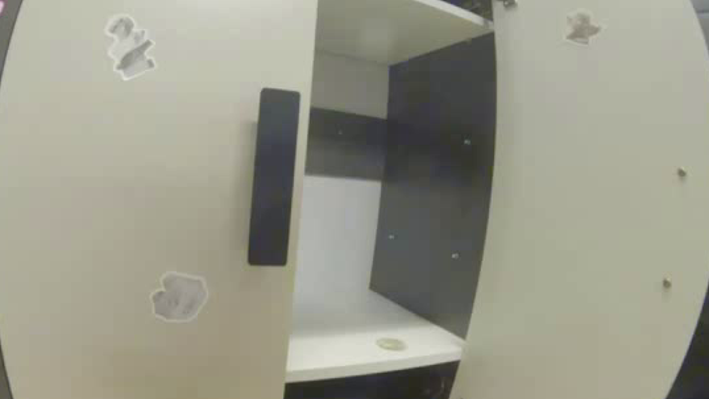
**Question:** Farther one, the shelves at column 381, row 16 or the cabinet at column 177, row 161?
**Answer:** shelves

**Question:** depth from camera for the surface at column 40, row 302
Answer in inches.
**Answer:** 10.7

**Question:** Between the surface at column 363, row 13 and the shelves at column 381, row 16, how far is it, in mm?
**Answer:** 22

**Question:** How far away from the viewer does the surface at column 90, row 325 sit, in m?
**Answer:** 0.293

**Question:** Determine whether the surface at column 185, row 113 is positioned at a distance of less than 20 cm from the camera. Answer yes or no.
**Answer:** No.

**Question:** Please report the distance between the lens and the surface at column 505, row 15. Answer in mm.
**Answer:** 431

